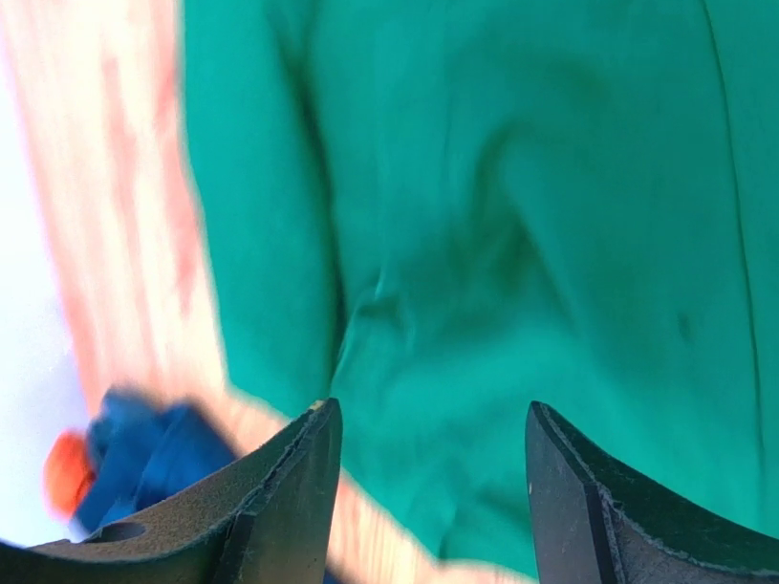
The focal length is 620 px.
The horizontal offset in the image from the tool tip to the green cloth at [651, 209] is 0.057 m right.
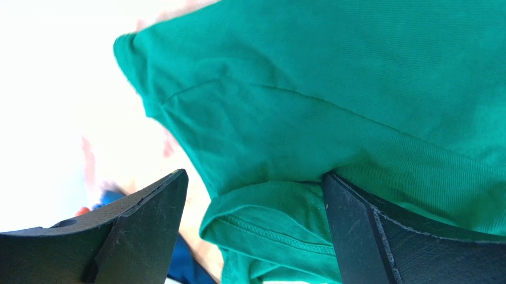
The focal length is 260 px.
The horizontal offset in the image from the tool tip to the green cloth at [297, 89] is 0.021 m right.
